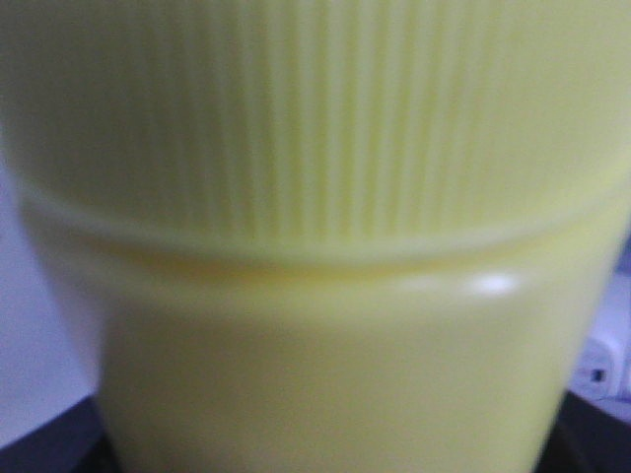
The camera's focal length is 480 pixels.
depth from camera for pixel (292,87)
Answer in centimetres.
It's roughly 4.1 centimeters from the lens.
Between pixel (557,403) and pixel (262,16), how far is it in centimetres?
approx 4.5 centimeters
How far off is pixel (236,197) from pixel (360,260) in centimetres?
1.3 centimeters or so.
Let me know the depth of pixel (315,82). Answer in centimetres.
Depth: 4.1 centimeters.
